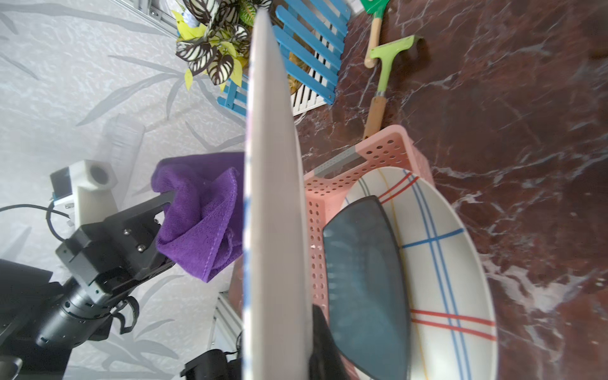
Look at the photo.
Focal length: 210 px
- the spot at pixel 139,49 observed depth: 58.8 centimeters
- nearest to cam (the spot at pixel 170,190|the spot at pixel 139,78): the spot at pixel 170,190
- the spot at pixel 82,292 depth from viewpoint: 21.1 centimeters
